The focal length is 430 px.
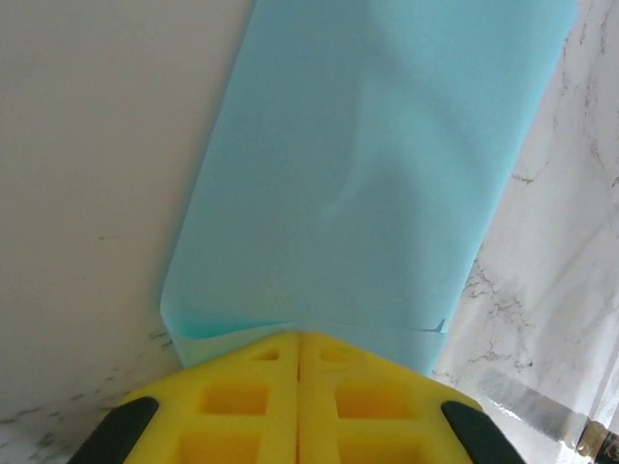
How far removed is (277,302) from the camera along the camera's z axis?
0.084 m

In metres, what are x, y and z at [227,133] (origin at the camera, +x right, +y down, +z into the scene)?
(-0.013, -0.015, 0.066)

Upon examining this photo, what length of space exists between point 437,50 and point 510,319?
5.15 inches

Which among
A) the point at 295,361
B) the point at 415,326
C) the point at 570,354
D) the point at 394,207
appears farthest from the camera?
the point at 570,354

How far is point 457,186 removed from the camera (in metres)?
0.117

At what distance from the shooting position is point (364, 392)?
0.071m

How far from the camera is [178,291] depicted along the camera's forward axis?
0.227 ft

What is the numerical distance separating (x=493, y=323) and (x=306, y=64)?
0.138 m

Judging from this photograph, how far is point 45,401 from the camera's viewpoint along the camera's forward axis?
6.0 cm

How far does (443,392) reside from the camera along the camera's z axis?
6.7cm

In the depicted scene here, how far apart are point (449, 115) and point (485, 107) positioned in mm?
18

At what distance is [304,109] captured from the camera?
0.241 ft

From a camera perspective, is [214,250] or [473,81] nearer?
[214,250]

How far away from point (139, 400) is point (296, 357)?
27mm

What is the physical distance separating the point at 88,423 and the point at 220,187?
42mm

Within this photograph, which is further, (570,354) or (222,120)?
(570,354)

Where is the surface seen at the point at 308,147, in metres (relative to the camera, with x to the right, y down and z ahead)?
(0.000, -0.015, 0.077)

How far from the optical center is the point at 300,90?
7.2cm

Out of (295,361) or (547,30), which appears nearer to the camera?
(295,361)

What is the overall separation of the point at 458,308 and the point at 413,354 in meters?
0.026

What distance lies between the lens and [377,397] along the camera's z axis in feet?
0.234

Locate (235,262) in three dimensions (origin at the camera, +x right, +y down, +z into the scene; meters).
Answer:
(-0.013, 0.005, 0.074)

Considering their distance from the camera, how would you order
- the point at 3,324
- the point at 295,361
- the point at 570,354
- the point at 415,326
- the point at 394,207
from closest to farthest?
1. the point at 3,324
2. the point at 295,361
3. the point at 394,207
4. the point at 415,326
5. the point at 570,354
